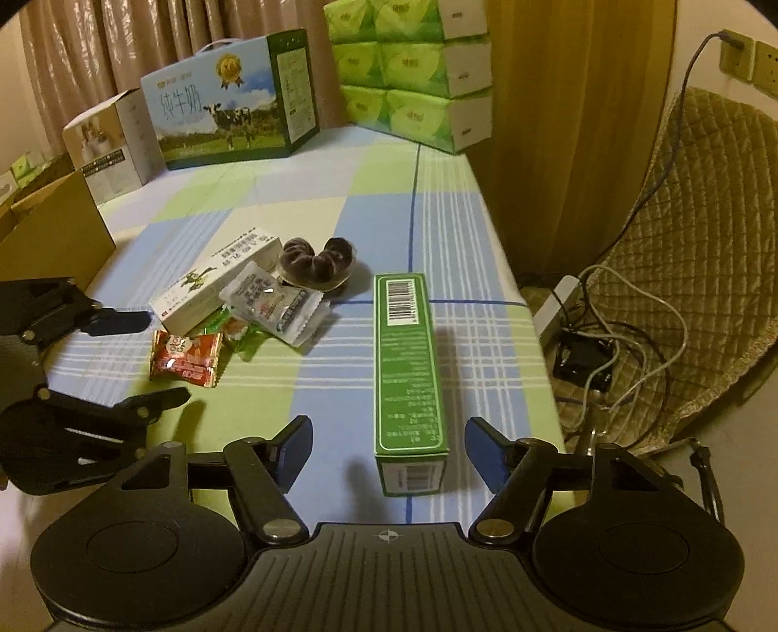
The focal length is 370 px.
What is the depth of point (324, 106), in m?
0.579
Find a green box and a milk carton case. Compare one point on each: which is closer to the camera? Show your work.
Green box: at (412, 444), depth ≈ 14.5 cm
Milk carton case: at (238, 99), depth ≈ 42.8 cm
Comparison: 14.5 < 42.8
Closer to the camera: green box
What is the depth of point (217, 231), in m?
0.376
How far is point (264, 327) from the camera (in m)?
0.260
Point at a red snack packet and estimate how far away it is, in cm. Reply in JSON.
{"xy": [193, 359], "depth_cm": 24.0}
